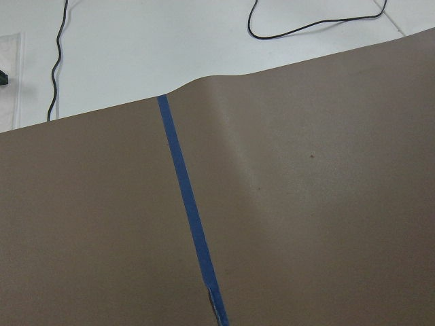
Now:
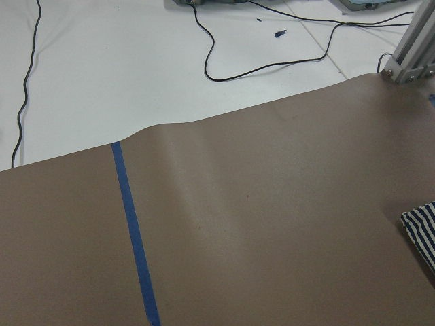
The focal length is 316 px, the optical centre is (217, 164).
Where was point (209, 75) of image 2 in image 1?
[253, 33]
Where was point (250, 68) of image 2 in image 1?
[298, 25]
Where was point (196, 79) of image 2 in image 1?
[238, 36]
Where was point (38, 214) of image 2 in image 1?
[81, 169]
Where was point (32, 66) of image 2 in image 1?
[65, 23]
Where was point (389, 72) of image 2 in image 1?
out of view
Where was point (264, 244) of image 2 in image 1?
[332, 208]
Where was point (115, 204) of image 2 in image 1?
[164, 161]
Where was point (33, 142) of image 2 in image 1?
[68, 100]
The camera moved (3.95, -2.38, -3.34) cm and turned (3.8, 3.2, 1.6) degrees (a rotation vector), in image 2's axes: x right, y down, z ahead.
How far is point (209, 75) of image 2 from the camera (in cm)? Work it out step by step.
Same point in image 1: (253, 33)
Lens distortion: small
Without the rotation = (253, 33) rotated by (-3.8, -3.2, -1.6) degrees = (231, 57)
Parallax in x = 231 - 209 = 22 px
Pixels from centre = 231 - 217 = 14 px
Depth = (focal length · move right - pixels from centre · move ahead) / parallax = (316 · 3.95 - 14 · (-3.34)) / 22 = (1248.2 - (-46.76)) / 22 = 1294.96 / 22 = 58.9 cm
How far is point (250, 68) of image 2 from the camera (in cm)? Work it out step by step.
Same point in image 1: (298, 25)
Lens distortion: small
Without the rotation = (298, 25) rotated by (-3.8, -3.2, -1.6) degrees = (274, 49)
Parallax in x = 274 - 250 = 24 px
Pixels from centre = 274 - 217 = 57 px
Depth = (focal length · move right - pixels from centre · move ahead) / parallax = (316 · 3.95 - 57 · (-3.34)) / 24 = (1248.2 - (-190.38)) / 24 = 1438.58 / 24 = 59.9 cm
